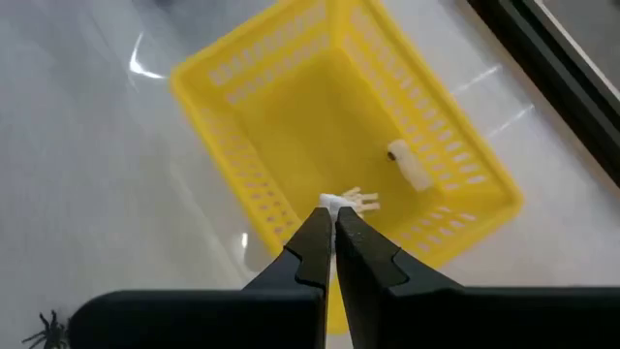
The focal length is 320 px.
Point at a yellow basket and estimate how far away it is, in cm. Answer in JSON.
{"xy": [290, 115], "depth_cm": 21.0}
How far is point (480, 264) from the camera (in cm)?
19.8
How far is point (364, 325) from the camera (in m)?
0.07
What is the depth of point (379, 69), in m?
0.19
